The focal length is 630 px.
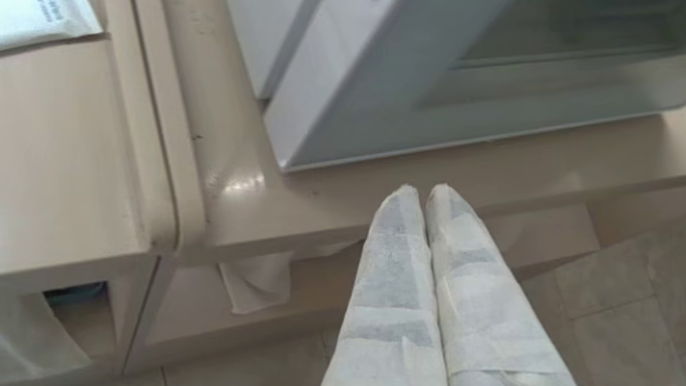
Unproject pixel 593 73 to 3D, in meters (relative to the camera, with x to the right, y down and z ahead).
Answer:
(0.162, -0.076, 0.402)

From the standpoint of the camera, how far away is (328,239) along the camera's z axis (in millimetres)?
426

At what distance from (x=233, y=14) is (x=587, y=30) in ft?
0.730

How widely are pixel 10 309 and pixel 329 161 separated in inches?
18.56

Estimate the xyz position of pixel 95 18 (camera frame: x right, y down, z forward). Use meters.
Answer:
(-0.151, -0.106, 0.398)

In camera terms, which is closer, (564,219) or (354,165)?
(354,165)

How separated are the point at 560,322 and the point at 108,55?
4.642 ft

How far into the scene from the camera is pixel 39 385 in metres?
0.880

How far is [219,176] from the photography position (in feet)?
1.305

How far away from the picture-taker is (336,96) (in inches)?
12.22

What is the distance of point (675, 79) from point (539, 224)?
0.667 metres

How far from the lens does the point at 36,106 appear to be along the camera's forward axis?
1.223ft

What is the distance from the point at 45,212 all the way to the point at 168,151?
7.4 centimetres

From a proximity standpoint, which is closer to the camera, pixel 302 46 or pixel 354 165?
pixel 302 46

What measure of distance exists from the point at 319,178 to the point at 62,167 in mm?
155

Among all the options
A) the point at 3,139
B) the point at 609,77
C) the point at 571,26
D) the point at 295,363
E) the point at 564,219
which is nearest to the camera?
the point at 571,26

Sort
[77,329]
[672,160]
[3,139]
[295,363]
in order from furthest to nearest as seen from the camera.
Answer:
1. [295,363]
2. [77,329]
3. [672,160]
4. [3,139]

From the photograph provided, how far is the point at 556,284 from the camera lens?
1.588 metres

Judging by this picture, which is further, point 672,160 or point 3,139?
point 672,160

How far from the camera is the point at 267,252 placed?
0.415m

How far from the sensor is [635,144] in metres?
0.545

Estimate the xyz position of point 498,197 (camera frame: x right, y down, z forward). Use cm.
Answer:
(11.7, 0.4, 46.9)

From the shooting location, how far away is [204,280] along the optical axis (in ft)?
2.845
